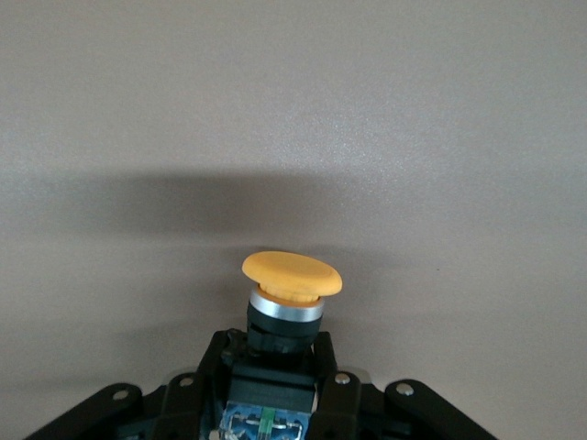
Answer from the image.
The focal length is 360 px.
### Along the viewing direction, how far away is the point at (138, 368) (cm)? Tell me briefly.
Close to 17 cm.

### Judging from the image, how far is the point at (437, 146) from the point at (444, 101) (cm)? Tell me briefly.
Roughly 2 cm.

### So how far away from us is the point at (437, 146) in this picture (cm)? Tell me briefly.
It's roughly 16 cm from the lens.

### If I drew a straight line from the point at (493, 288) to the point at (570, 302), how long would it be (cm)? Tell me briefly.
They're about 4 cm apart.

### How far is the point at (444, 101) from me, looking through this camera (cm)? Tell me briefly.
Maybe 16 cm.

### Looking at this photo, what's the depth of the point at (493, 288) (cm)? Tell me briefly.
17 cm.

